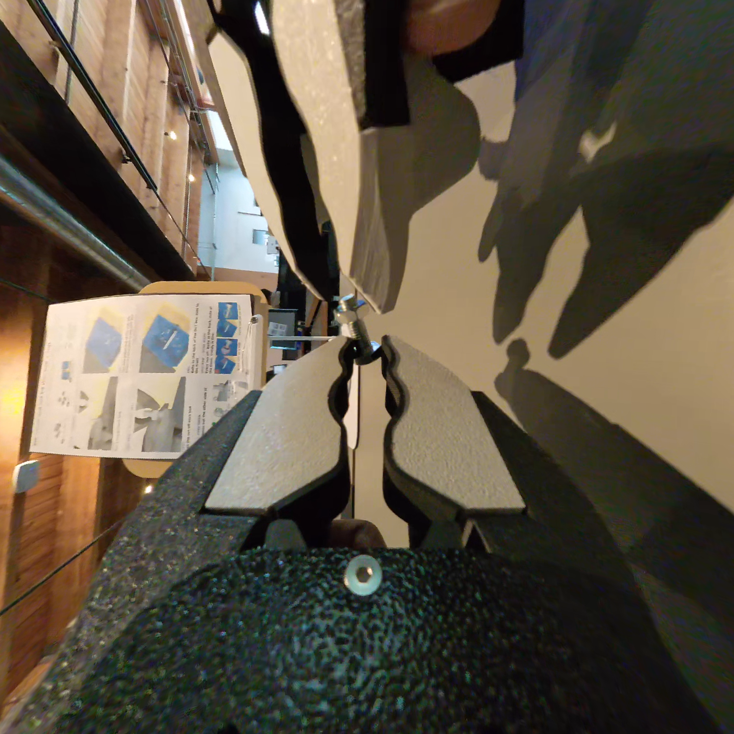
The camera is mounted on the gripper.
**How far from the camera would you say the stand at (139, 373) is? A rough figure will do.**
53 centimeters

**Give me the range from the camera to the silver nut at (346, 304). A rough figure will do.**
13 centimeters

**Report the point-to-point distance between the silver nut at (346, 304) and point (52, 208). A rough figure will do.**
347 centimeters

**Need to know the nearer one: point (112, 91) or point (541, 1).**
point (541, 1)

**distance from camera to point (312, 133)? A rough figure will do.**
8 centimeters

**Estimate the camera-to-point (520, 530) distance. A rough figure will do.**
6 centimeters

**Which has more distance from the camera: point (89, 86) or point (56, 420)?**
point (89, 86)

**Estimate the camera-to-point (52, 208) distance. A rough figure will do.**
235 centimeters

